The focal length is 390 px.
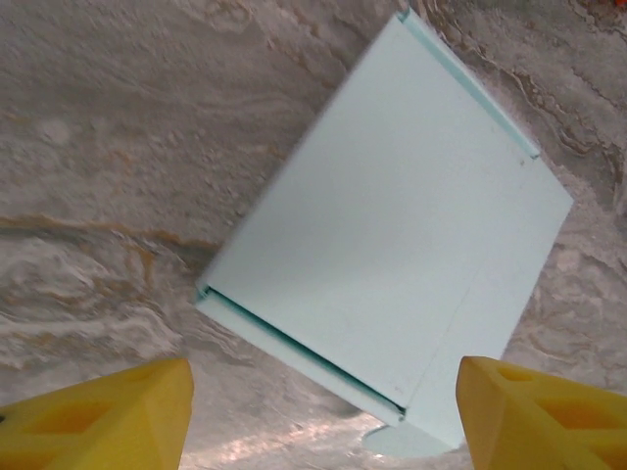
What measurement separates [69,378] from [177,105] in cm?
12.5

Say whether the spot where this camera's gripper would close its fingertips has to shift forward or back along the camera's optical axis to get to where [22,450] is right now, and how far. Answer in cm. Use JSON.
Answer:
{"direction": "back", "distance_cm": 3.4}

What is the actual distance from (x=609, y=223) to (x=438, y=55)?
8.11 inches

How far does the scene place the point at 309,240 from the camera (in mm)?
151

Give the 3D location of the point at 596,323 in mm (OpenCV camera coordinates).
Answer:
(200, 63, 274)

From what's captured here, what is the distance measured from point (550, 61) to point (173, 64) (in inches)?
9.66

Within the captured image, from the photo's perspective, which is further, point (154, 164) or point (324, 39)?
point (324, 39)

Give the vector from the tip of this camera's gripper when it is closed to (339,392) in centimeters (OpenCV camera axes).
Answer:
(0.7, 2.8, 6.2)

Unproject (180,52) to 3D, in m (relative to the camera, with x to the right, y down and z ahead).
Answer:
(-0.063, -0.084, 0.175)

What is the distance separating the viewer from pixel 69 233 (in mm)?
158

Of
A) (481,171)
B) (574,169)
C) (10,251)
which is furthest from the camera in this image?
(574,169)

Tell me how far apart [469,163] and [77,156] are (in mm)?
173

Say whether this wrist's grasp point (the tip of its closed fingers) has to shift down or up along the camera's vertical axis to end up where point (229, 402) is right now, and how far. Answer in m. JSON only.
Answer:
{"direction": "down", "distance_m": 0.044}

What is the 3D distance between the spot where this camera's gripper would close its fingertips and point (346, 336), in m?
0.064

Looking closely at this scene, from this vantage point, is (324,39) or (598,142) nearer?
(324,39)

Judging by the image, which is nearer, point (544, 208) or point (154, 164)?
point (154, 164)

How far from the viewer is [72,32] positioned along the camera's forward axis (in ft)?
0.521

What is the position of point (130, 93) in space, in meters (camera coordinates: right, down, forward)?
(-0.082, -0.062, 0.167)

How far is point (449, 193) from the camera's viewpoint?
176 millimetres

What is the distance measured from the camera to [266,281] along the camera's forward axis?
0.145 m

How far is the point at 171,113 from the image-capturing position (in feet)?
0.567

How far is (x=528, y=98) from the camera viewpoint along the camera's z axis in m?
0.253

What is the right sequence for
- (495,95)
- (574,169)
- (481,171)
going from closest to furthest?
(481,171)
(495,95)
(574,169)

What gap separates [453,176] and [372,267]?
5.9 cm

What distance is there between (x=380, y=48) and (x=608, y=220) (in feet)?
0.759

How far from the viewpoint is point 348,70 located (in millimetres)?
205

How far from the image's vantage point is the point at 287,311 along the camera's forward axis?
14.7cm
